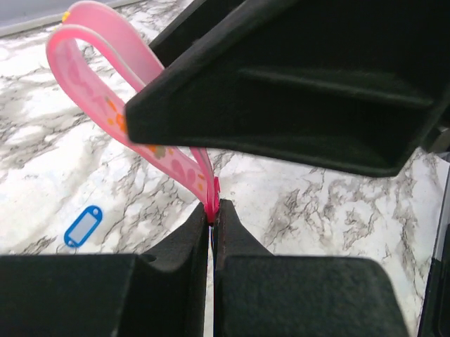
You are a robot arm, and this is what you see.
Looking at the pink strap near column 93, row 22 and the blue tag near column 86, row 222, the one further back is the blue tag.
